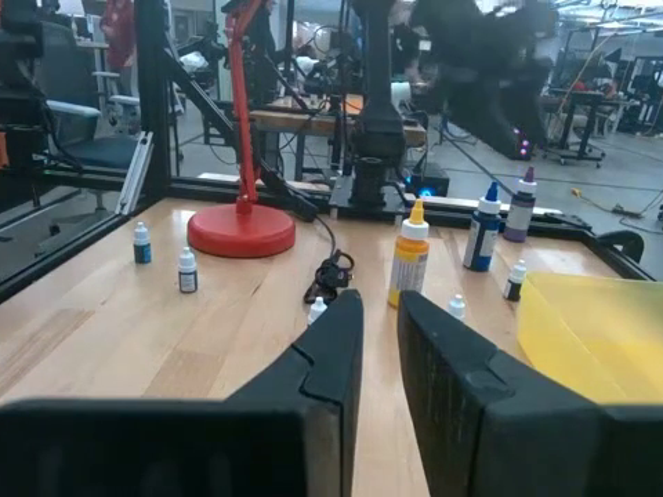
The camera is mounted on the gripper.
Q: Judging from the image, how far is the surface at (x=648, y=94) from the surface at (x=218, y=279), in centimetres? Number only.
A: 461.0
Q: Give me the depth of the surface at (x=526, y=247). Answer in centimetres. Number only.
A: 70.8
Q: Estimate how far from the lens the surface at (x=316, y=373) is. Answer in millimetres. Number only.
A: 66
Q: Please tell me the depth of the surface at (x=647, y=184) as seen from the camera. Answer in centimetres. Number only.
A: 361.4
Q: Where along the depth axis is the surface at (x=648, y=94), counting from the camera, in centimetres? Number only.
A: 383.3
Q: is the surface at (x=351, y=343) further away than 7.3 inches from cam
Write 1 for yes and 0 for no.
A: 0
